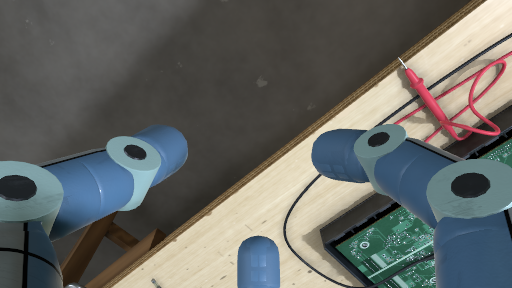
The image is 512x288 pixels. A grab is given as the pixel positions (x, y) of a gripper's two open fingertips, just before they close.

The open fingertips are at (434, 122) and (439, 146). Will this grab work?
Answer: No

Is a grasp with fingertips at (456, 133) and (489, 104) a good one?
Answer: Yes

